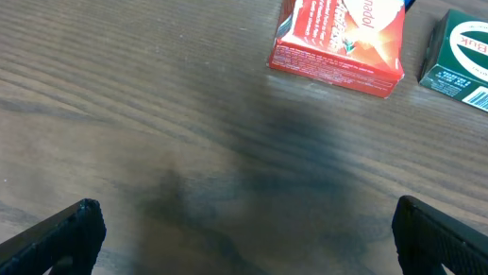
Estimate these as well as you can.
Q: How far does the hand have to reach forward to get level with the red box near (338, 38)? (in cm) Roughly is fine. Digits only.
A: 13
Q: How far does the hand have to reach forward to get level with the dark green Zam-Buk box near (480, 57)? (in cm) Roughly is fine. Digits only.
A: 13
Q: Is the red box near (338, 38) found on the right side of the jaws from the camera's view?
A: Yes
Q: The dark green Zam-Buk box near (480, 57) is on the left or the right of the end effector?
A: right
